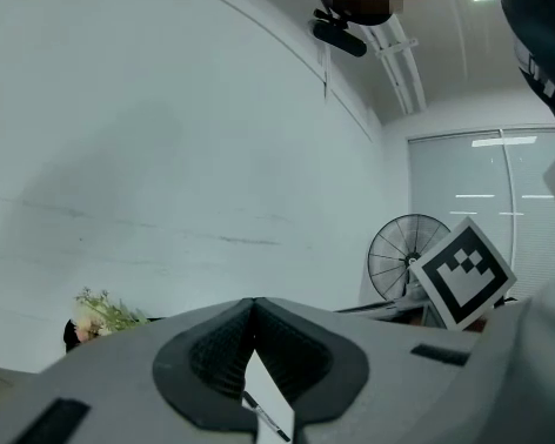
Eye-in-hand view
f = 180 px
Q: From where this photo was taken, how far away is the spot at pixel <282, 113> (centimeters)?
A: 77.8
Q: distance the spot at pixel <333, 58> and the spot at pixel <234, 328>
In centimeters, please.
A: 208.1
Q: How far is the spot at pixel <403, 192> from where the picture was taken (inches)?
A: 73.3
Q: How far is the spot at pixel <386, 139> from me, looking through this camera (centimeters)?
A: 205.3
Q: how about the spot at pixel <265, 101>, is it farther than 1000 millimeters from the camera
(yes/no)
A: No
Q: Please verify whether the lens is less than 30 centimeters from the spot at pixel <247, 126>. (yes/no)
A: No
